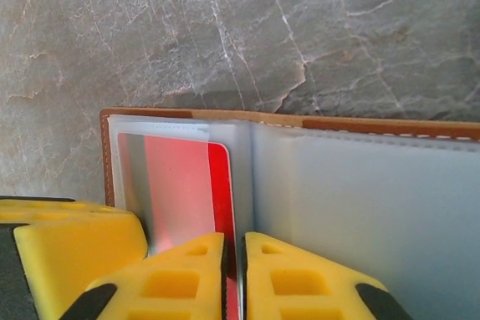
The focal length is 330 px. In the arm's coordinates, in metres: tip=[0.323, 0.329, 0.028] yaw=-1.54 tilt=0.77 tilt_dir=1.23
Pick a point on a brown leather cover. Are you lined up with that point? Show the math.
Brown leather cover: pixel (468, 131)
Spot straight below the gripper: (257, 234)
Gap right in the picture ~ 0.049 m
Gap up in the picture ~ 0.040 m
Picture right, in the arm's axes = (cos(yaw), sin(yaw)) = (cos(-1.54), sin(-1.54)) = (0.031, -1.000)
Picture up, in the arm's axes = (-sin(yaw), cos(yaw)) = (1.000, 0.031)
Move = gap right * picture right + gap up * picture up = 0.049 * (0.031, -1.000) + 0.040 * (1.000, 0.031) = (0.042, -0.048) m
New position = tip + move = (0.323, 0.329) + (0.042, -0.048) = (0.365, 0.281) m
Length of the move = sqrt(0.042**2 + (-0.048)**2) = 0.064 m
Lined up (within 0.02 m)? 0.064 >= 0.02, so no
